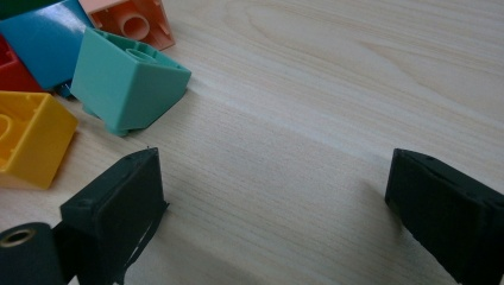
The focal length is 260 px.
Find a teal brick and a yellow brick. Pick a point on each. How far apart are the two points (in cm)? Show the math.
Teal brick: pixel (127, 80), depth ≈ 9.5 cm
Yellow brick: pixel (29, 139), depth ≈ 8.8 cm
Difference across the image ≈ 3.8 cm
Depth difference = 9.5 - 8.8 = 0.7 cm
Distance = sqrt(difference across the image^2 + depth difference^2) = sqrt(3.8^2 + 0.7^2) = 3.9 cm
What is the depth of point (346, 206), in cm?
9.9
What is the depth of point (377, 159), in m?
0.109
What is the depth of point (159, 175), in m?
0.082
